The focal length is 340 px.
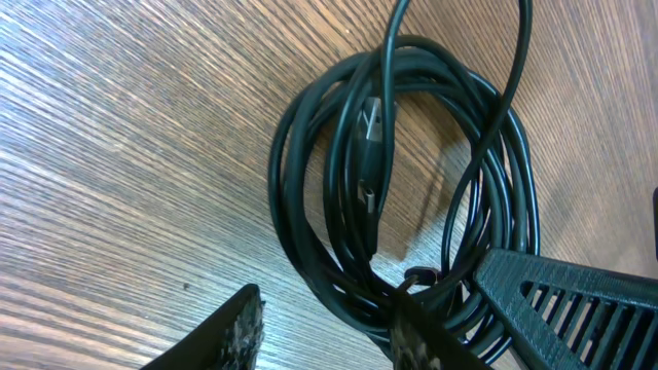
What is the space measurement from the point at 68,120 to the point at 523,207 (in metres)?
0.17

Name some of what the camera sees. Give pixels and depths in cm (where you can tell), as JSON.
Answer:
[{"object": "USB plug", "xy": [371, 125], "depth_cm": 12.0}, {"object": "coil", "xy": [307, 215]}]

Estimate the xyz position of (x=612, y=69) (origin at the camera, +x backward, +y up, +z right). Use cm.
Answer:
(-20.4, 7.2, 17.5)

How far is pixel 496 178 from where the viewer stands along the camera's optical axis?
0.456 feet

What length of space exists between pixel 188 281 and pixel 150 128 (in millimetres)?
64

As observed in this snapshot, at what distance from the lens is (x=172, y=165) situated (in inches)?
4.66

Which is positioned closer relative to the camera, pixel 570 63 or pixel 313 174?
pixel 313 174

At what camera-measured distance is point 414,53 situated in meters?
0.13

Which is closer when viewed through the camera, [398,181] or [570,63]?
[398,181]

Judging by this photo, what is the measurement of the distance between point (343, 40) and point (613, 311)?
0.13 m

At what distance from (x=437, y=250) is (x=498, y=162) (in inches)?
2.94

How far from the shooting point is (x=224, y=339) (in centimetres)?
6.5

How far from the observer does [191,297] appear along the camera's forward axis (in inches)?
5.54

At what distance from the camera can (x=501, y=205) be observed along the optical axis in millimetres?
137

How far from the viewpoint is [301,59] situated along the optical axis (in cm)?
12.4

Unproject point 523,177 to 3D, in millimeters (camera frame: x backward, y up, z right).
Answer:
(-139, 4, 81)

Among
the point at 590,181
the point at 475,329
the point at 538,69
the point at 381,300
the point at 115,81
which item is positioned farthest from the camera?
the point at 590,181

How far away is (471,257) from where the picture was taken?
132 mm
